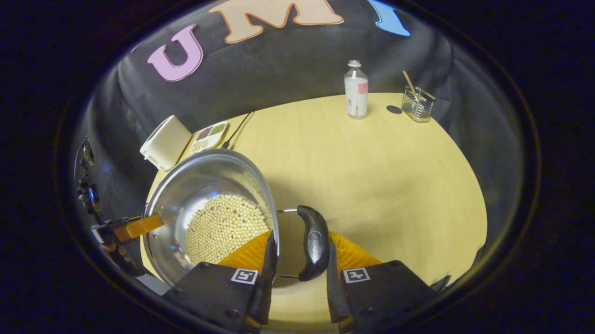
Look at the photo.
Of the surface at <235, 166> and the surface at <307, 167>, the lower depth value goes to the surface at <235, 166>.
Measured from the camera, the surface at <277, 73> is 0.395 m away.
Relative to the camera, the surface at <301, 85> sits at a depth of 0.448 m.
